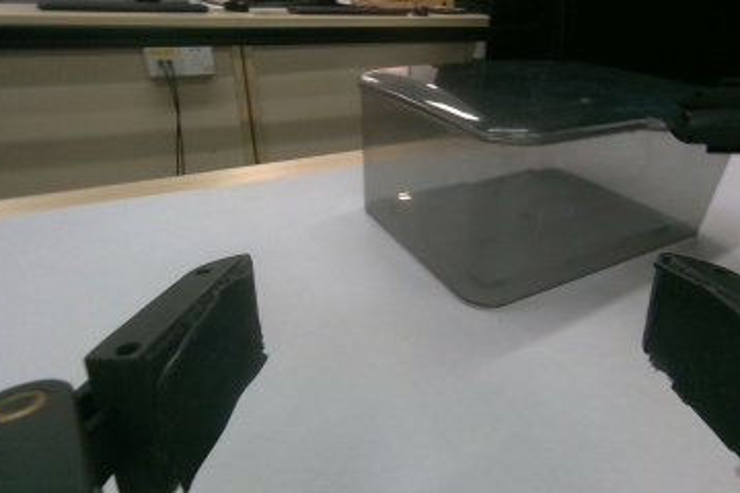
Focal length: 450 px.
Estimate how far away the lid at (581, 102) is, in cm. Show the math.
Real size ≈ 16.3 cm
Edge pixels: (405, 102), (677, 102)
Size in the image = 677 - 405 = 272 px
Depth = focal length × real size / size in the image = 450 × 16.3 / 272 = 27.0 cm
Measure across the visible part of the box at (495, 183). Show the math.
Real size ≈ 25.2 cm
Edge pixels: (364, 188), (719, 175)
Size in the image = √((719 - 364)² + (188 - 175)²) = 355 px
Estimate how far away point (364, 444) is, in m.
0.179
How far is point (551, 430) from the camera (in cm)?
18.8
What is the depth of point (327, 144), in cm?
163.1
